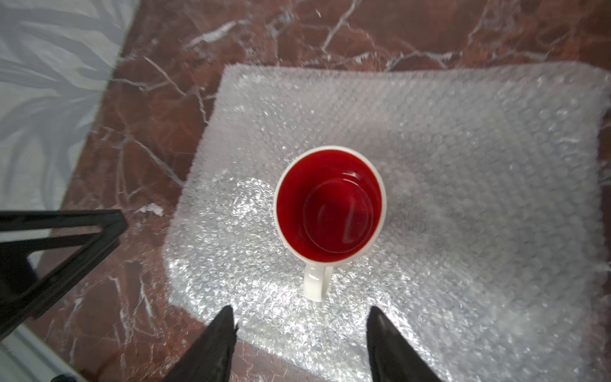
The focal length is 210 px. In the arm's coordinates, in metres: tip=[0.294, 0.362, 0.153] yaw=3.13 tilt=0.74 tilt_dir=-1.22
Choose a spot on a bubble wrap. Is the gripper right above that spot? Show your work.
Bubble wrap: pixel (463, 166)
Where the gripper would land: (341, 274)
Error right in the picture ≈ 0.124 m
Error up in the picture ≈ 0.101 m
Picture right, in the arm's axes = (cos(yaw), sin(yaw)) = (cos(3.13), sin(3.13)) = (-1.000, 0.012)
Picture up, in the arm's axes = (-sin(yaw), cos(yaw)) = (-0.012, -1.000)
Move = error right × picture right + error up × picture up = 0.124 × (-1.000, 0.012) + 0.101 × (-0.012, -1.000) = (-0.125, -0.100) m
Goal = tip + move = (0.294, 0.362) + (-0.125, -0.100) = (0.169, 0.262) m
Distance to move = √((-0.125)² + (-0.100)²) = 0.160 m
Lined up (within 0.02 m)? 0.160 ≥ 0.02, so no
